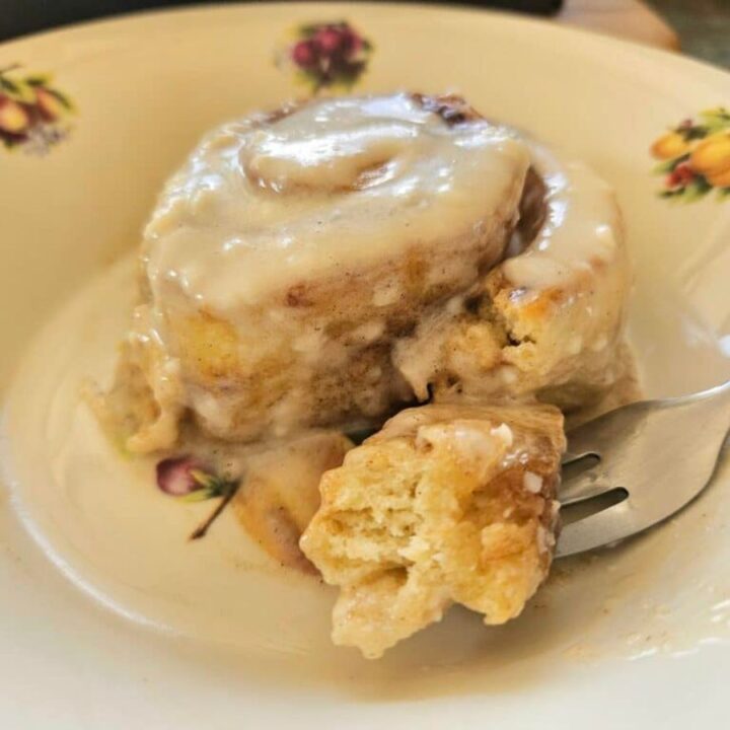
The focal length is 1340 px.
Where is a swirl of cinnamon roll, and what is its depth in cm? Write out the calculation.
Pixel: (371, 272)
Opposite edges: (140, 304), (623, 239)
Size in pixels = √((623 - 140)² + (304 - 239)²) = 487 px
Physical size ≈ 7.7 cm
Depth = focal length · physical size / size in pixels = 1340 · 7.7 / 487 = 21.2 cm
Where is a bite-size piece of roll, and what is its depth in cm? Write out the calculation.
Pixel: (438, 520)
Opposite edges: (333, 611), (562, 423)
Size in pixels = √((562 - 333)² + (611 - 423)²) = 296 px
Physical size ≈ 4.1 cm
Depth = focal length · physical size / size in pixels = 1340 · 4.1 / 296 = 18.6 cm
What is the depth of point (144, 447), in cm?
22.1
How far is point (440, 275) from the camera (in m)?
0.21
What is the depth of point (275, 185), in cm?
21.5
